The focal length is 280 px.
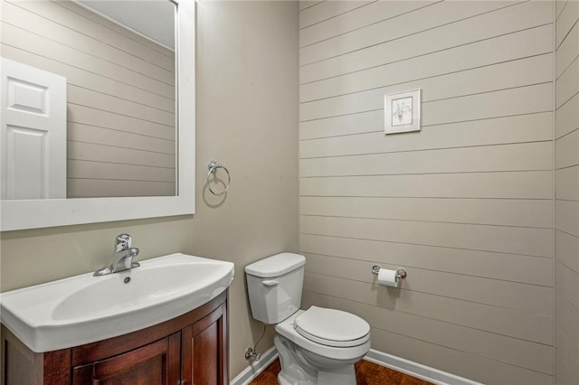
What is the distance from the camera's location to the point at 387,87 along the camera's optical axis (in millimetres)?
1817

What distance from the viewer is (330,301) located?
81.3 inches

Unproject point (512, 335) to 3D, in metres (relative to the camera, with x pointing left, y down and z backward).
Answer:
(-1.20, 0.77, -1.49)

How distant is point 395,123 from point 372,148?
0.21 meters

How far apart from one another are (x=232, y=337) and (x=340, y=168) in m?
1.29

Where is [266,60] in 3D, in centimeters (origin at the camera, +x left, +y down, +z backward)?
(15, -88, -185)

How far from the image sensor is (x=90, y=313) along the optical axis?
88cm

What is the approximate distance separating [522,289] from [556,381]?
0.45 metres

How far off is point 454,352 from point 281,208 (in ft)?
4.49

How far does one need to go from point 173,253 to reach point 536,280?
1823 mm

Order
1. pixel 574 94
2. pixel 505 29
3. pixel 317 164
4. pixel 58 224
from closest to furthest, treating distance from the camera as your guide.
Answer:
pixel 58 224
pixel 574 94
pixel 505 29
pixel 317 164

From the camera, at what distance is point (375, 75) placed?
186cm

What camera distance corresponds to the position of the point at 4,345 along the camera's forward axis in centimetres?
80

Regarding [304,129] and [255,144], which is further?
[304,129]

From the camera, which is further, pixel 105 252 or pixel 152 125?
pixel 152 125

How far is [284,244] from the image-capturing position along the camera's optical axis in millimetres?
2029

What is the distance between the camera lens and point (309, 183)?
85.0 inches

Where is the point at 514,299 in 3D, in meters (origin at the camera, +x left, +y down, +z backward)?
(-1.20, 0.57, -1.48)

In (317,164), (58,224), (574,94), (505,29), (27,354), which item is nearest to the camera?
(27,354)

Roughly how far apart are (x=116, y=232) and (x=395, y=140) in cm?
161

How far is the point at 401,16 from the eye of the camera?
1.78 m

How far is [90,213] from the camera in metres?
1.00

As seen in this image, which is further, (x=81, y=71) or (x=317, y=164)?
(x=317, y=164)
